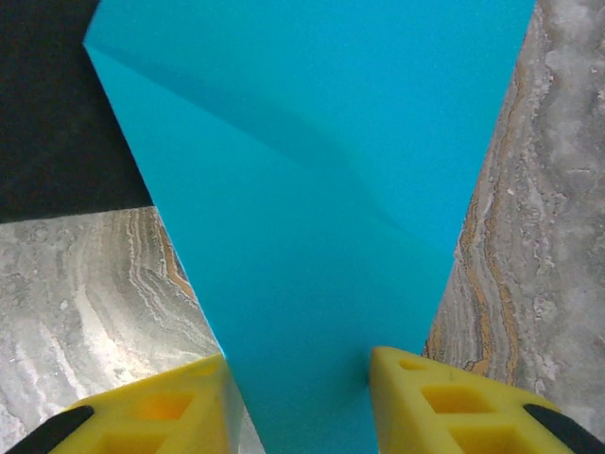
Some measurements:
Query: Which ways, and how much each, should the gripper shift so its fingertips land on the paper at (311, 190) (metres)? Reply in plain English.
Result: The move is 0.00 metres to the right, 0.04 metres up and 0.01 metres forward.
